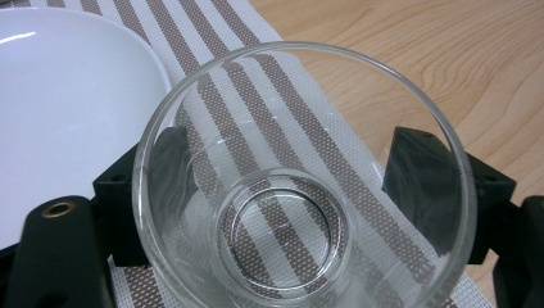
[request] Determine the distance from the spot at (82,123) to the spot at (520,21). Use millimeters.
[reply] About 324 millimeters.
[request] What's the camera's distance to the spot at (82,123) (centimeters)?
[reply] I'd say 15.9 centimeters.
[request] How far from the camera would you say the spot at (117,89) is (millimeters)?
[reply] Its depth is about 168 millimeters.
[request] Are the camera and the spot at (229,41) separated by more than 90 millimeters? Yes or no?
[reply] yes
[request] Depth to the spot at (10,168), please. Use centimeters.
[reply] Somewhere near 14.6 centimeters.
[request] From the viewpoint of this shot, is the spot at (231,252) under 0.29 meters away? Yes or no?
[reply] yes
